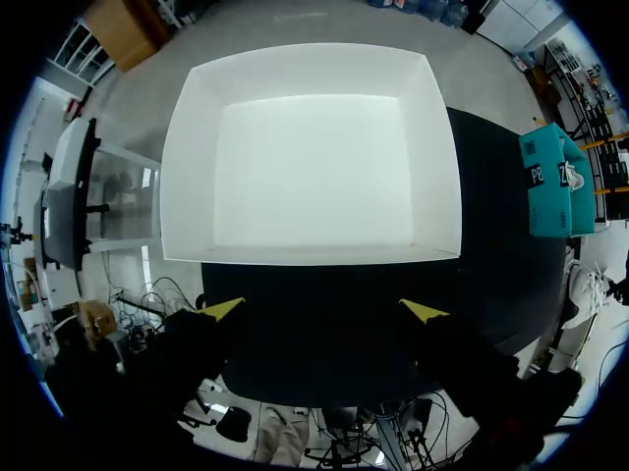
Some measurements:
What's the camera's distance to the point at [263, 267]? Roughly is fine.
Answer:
roughly 36 centimeters
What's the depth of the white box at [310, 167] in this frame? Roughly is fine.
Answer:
roughly 35 centimeters
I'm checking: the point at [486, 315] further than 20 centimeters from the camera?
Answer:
yes
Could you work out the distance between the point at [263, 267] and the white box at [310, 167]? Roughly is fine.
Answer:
roughly 19 centimeters
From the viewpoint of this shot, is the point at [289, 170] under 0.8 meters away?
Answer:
yes
